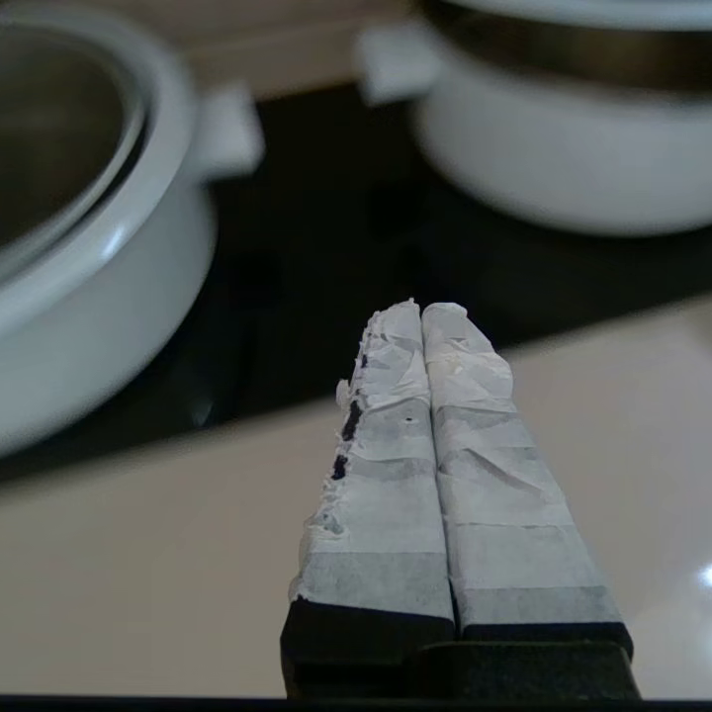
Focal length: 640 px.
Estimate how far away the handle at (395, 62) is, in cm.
46.6
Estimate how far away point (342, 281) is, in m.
0.473
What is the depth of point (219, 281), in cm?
47.6
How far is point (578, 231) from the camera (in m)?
0.489
